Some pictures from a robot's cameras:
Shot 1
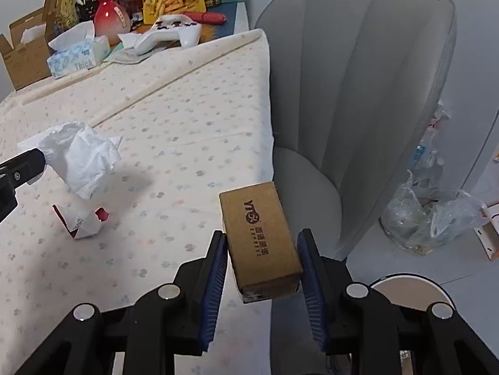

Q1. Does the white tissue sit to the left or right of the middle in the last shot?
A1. left

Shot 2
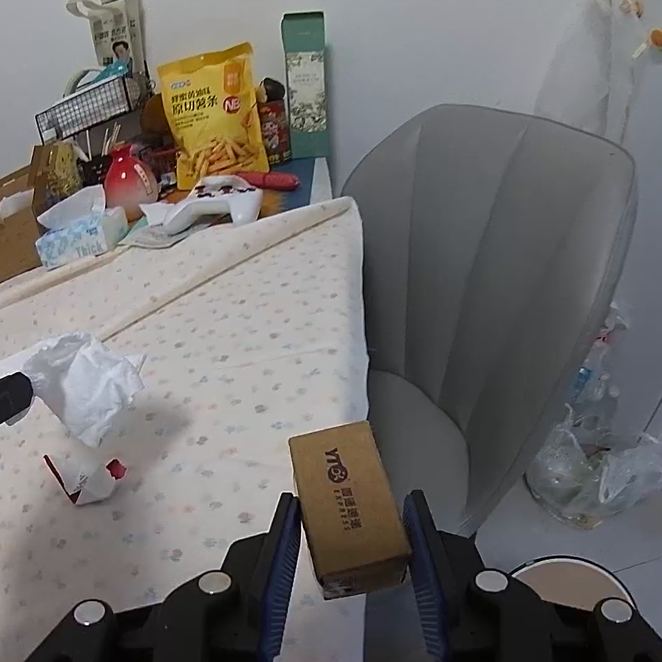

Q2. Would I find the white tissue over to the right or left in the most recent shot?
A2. left

